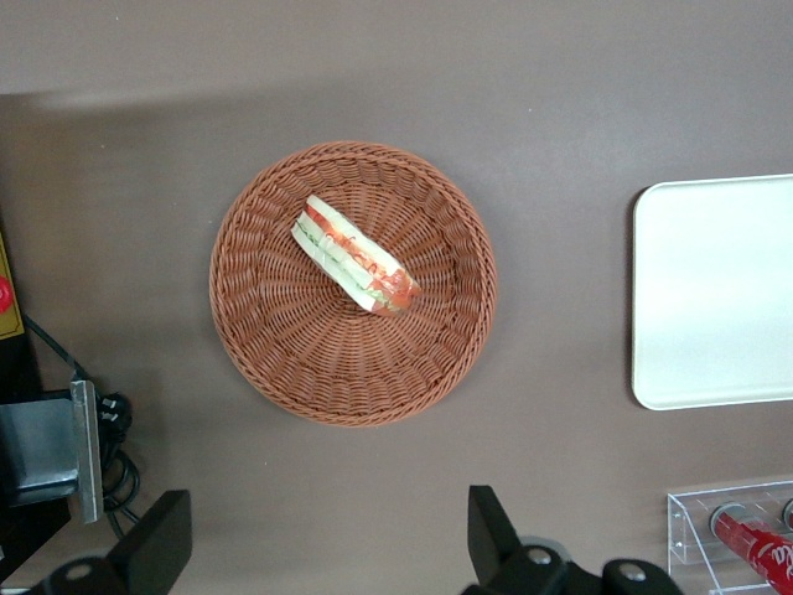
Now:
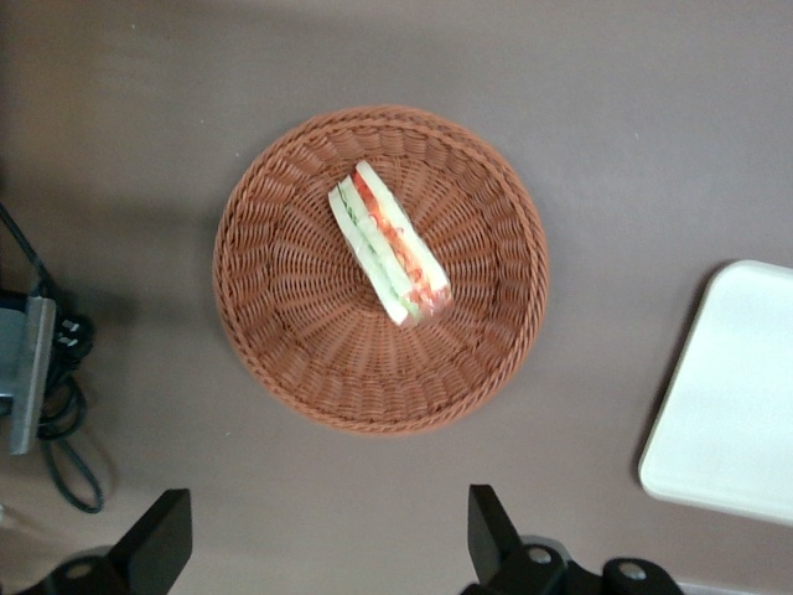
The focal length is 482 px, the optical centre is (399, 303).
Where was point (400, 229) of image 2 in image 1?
[353, 238]
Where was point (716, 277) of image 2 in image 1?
[638, 205]
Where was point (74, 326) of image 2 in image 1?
[113, 403]
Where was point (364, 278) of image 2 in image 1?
[340, 290]
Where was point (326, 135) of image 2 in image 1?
[275, 183]
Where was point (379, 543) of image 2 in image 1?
[427, 528]
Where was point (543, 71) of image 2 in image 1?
[436, 82]
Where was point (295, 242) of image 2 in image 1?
[276, 278]
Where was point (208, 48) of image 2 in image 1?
[165, 145]
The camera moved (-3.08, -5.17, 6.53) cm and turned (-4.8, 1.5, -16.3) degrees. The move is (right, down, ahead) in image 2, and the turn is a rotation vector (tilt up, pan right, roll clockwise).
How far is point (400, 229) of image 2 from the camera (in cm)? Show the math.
Same point in image 1: (353, 238)
Lens distortion: small
Corrected for the turn = (353, 238) rotated by (4.8, -1.5, 16.3) degrees = (366, 184)
Shift in y = 184 − 229 = -45 px
Pixels from centre = 184 − 303 = -119 px
Depth = (focal length × move down − pixels from centre × move ahead) ÷ shift = (482 × (-5.17) − (-119) × 6.53) ÷ (-45) = (-2491.94 − (-777.07)) ÷ (-45) = -1714.87 ÷ (-45) = 38.1 cm
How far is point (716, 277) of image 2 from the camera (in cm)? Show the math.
Same point in image 1: (638, 205)
Lens distortion: small
Corrected for the turn = (638, 205) rotated by (4.8, -1.5, 16.3) degrees = (649, 234)
Shift in x = 649 − 716 = -67 px
Pixels from centre = 649 − 399 = 250 px
Depth = (focal length × move right − pixels from centre × move ahead) ÷ shift = (482 × (-3.08) − 250 × 6.53) ÷ (-67) = (-1484.56 − 1632.5) ÷ (-67) = -3117.06 ÷ (-67) = 46.5 cm
